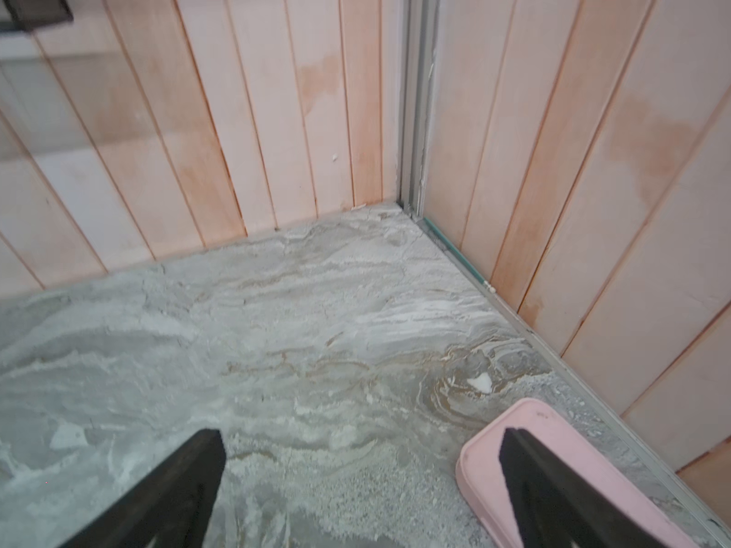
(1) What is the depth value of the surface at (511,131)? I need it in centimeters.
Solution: 33.2 cm
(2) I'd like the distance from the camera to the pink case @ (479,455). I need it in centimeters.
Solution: 21.4 cm
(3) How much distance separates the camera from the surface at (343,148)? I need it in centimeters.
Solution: 45.5 cm
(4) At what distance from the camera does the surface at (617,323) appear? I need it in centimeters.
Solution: 28.0 cm
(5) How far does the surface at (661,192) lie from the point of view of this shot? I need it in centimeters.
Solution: 22.8 cm
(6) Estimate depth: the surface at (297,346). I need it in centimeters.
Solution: 31.9 cm
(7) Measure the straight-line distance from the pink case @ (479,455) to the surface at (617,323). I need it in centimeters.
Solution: 18.0 cm
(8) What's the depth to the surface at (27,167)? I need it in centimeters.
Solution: 34.8 cm
